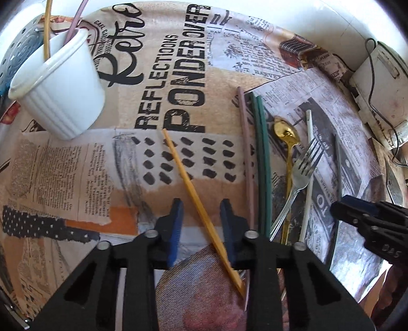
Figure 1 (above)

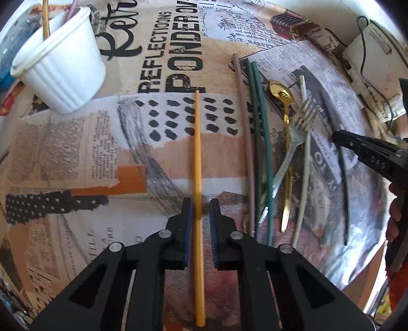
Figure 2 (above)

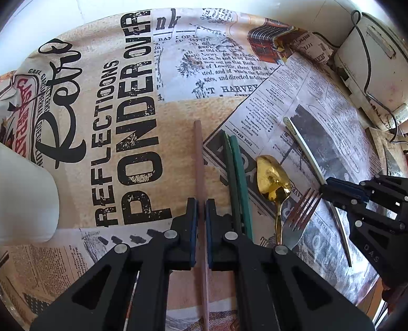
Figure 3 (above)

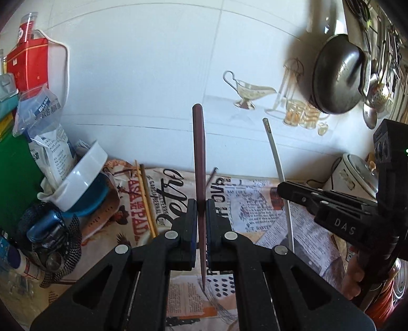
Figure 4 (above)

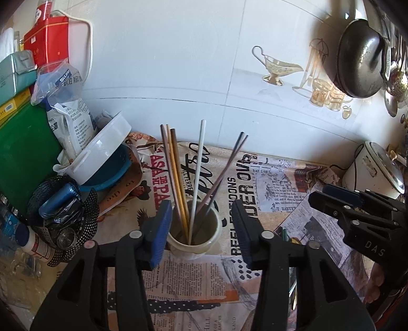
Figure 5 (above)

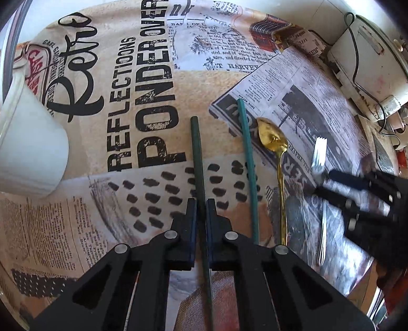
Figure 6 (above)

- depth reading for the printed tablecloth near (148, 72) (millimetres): 156
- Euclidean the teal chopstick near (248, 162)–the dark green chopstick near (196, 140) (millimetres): 50
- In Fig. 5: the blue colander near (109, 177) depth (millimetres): 312
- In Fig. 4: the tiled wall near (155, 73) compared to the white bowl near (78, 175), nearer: white bowl
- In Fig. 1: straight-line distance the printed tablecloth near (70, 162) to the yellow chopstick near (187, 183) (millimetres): 123
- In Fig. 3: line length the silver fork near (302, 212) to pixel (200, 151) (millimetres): 116
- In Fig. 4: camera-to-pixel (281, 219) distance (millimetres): 430
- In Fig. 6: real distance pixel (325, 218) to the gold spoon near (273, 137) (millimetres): 122
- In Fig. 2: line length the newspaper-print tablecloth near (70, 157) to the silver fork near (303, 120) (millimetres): 252
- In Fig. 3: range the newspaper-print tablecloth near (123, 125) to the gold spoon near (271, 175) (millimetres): 148
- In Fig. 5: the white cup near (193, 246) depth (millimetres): 204
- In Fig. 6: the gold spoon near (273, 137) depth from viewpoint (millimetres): 152
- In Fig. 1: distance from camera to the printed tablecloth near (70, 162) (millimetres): 122
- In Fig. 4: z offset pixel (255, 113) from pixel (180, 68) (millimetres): 77
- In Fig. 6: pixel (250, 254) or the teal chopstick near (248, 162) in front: pixel (250, 254)
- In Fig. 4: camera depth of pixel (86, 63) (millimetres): 235
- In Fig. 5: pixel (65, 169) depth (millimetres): 223
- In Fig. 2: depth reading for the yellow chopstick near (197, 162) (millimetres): 134
